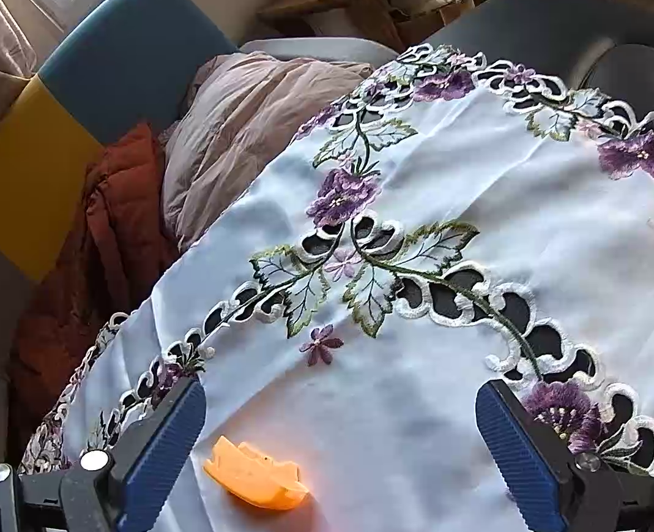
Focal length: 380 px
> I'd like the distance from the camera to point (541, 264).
0.183 m
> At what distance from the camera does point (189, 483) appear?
0.225 m
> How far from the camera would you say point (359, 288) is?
0.242 m
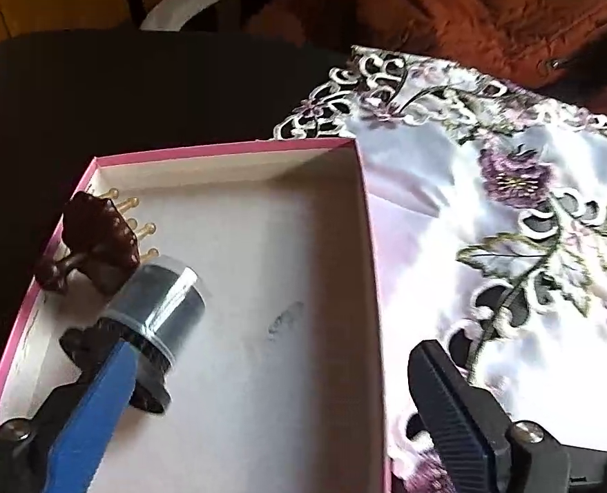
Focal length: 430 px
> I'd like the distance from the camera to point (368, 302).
0.203 m
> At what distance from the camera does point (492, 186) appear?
0.279 m
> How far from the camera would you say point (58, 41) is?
0.515 m
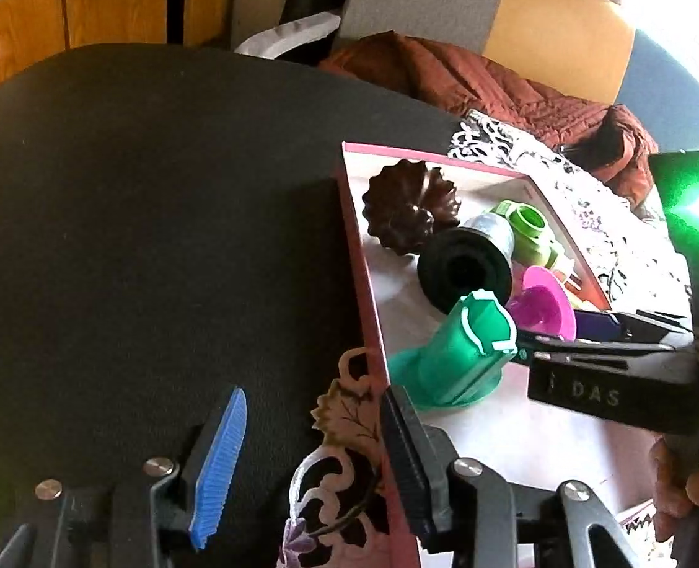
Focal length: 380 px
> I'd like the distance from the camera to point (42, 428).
0.134 m
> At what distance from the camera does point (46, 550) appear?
0.039 m
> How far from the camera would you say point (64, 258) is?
0.199 m
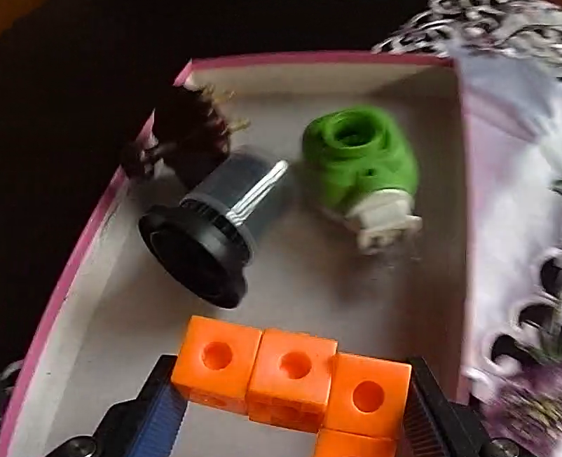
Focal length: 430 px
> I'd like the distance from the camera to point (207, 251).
0.171 m
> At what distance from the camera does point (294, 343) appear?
0.107 m
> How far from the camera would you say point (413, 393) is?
0.099 m
